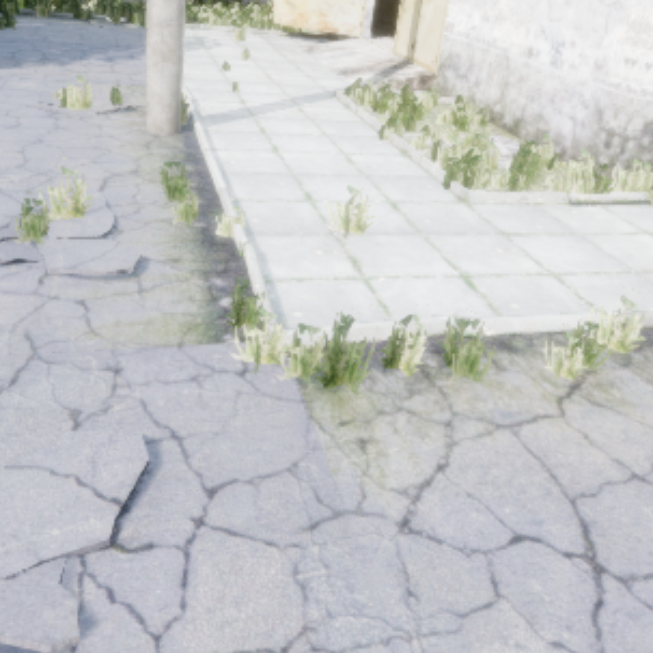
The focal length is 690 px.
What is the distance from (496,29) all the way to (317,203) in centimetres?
701

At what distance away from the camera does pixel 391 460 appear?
4.25 metres

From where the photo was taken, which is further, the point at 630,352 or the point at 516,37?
the point at 516,37

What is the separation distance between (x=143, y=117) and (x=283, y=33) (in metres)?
12.3

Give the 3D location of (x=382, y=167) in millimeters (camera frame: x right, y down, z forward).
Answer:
(792, -2309, 9515)

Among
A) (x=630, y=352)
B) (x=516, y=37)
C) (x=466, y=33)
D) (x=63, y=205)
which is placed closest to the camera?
(x=630, y=352)

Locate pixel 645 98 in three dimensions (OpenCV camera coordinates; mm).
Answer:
(4458, -3236, 9253)

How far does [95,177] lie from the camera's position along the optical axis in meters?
7.85

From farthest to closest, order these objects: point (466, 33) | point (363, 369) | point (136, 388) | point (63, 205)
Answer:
point (466, 33), point (63, 205), point (363, 369), point (136, 388)

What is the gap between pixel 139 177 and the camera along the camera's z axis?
8006 millimetres

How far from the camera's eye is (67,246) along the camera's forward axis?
20.3 ft

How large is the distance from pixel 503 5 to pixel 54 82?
8.31 m

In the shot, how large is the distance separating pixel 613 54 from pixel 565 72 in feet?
3.65

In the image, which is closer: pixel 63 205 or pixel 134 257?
pixel 134 257

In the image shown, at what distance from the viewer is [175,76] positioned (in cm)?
935

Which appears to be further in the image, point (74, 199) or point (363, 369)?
point (74, 199)

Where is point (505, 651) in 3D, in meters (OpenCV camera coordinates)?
(0.79, 1.39, 3.26)

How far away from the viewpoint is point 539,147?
10.3 meters

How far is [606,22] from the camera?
9.59 meters

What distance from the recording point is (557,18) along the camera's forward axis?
10671 millimetres

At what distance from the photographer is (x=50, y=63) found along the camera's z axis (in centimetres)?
1321

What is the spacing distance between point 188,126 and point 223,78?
13.5 ft

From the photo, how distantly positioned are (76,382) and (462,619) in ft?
8.88
